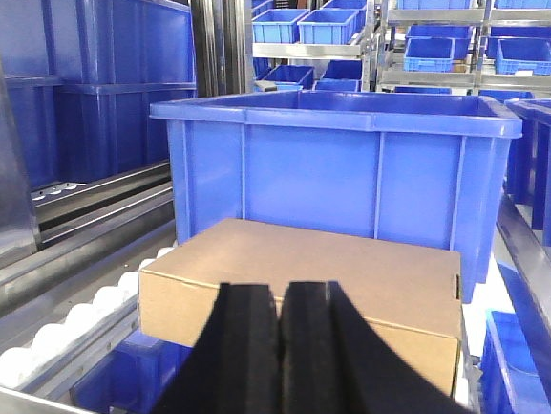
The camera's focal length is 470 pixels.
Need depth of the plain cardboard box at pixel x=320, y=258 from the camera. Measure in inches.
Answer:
The plain cardboard box at pixel x=320, y=258 sits about 15.5 in away.
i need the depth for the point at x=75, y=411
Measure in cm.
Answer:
Roughly 26.1 cm from the viewpoint.
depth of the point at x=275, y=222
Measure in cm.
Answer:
About 47.8 cm from the camera.
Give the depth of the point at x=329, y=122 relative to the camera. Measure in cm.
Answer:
I'd say 41.7 cm.
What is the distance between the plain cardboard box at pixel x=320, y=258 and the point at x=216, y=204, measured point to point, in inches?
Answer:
Roughly 5.8 in in a straight line.
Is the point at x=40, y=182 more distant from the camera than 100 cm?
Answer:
no
